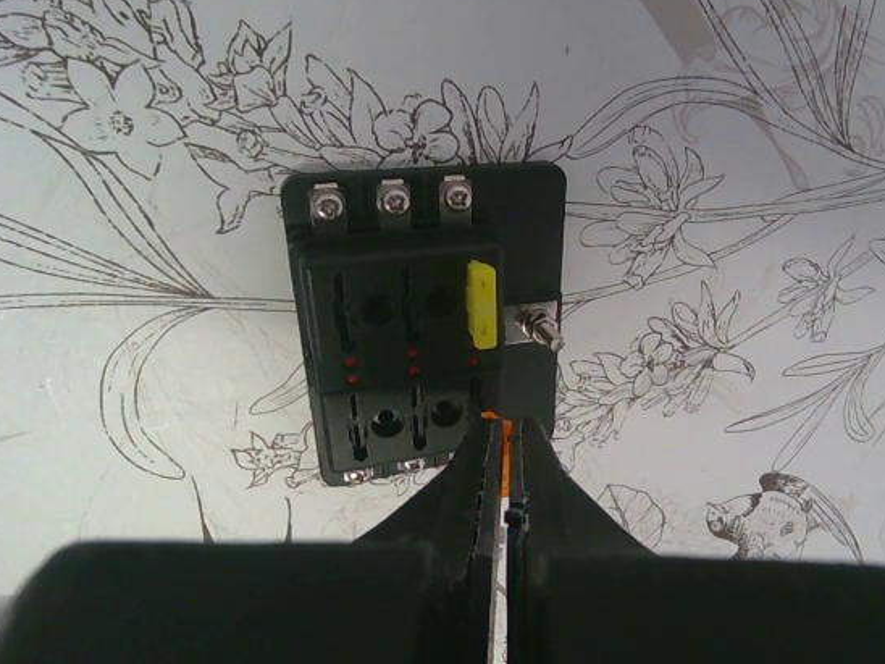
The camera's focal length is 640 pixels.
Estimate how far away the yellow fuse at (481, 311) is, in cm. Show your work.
True span ≈ 2.1 cm
Endpoints: (479, 262), (483, 349)
Apparent span = √((483 − 479)² + (349 − 262)²) = 87 px
Distance from the camera = focal length × true span / apparent span = 640 × 2.1 / 87 = 15.4 cm
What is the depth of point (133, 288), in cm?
14.4
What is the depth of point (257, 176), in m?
0.143
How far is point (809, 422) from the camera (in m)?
0.249
